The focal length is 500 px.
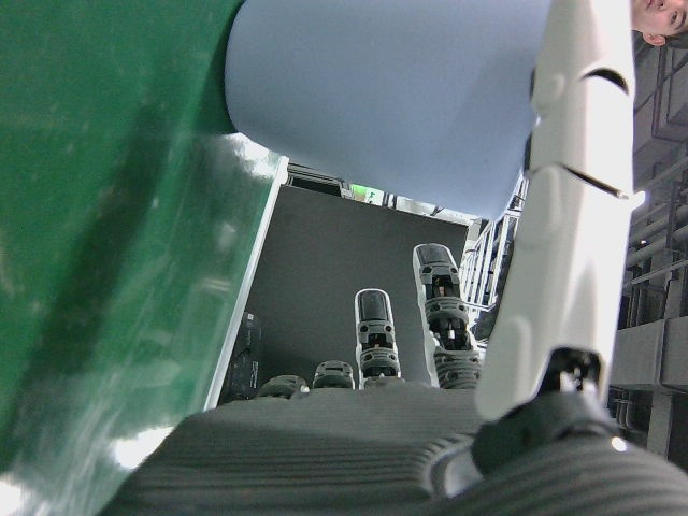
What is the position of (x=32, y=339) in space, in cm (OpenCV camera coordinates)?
(-5.7, 1.4, 9.1)

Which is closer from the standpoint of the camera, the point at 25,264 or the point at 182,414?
the point at 25,264

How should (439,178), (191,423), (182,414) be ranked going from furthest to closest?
1. (182,414)
2. (439,178)
3. (191,423)

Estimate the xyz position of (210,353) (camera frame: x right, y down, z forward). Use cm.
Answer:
(-6.0, 4.1, 22.1)

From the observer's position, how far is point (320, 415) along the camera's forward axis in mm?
96

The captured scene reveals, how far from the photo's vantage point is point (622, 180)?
0.262 feet

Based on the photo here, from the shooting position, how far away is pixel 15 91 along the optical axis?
0.230 ft

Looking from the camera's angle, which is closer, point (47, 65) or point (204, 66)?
point (47, 65)

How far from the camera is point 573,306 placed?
0.249 ft

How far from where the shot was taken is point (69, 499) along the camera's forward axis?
0.121 meters

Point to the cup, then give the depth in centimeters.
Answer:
(387, 97), 13.4 centimeters

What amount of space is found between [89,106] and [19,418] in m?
0.060

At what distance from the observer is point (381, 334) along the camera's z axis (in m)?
0.230

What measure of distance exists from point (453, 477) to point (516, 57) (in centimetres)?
10.0

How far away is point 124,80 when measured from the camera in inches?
3.79

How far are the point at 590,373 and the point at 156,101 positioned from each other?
0.335 ft

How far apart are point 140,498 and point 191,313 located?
10.3 centimetres

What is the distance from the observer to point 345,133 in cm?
14.3
